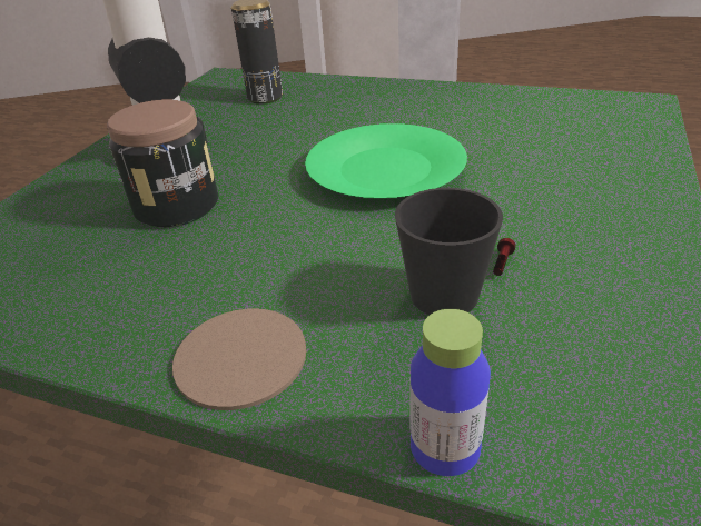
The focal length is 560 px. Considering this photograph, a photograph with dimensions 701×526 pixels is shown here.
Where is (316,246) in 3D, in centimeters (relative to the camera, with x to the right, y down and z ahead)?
(-3.2, -1.5, 52.0)

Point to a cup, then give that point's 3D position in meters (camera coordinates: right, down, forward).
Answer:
[447,263], at (0.068, 0.000, 0.389)

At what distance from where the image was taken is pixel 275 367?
398 mm

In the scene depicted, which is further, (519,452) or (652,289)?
(652,289)

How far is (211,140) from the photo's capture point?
72.5 cm

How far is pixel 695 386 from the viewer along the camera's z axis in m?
0.366

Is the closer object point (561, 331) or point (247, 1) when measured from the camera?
point (561, 331)

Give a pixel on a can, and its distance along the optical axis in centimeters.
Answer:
(257, 49), 76.5 centimeters

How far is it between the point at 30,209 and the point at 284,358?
38.7cm

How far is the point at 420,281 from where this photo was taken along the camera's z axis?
0.416 meters

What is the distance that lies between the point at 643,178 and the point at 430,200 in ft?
0.928

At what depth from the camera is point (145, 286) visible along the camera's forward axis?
489mm

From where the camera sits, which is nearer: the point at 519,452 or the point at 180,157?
the point at 519,452

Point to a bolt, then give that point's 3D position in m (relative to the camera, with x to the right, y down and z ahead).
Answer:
(503, 255), at (0.130, -0.007, 0.473)

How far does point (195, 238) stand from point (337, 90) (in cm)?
40.1

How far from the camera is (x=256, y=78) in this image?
2.589 feet

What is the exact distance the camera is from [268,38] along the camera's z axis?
0.765m

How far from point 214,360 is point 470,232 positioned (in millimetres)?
219

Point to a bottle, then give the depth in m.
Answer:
(448, 394), 0.285 m

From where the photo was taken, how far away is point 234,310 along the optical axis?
17.69 inches

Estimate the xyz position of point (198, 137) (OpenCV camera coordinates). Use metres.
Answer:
(-0.146, -0.120, 0.536)
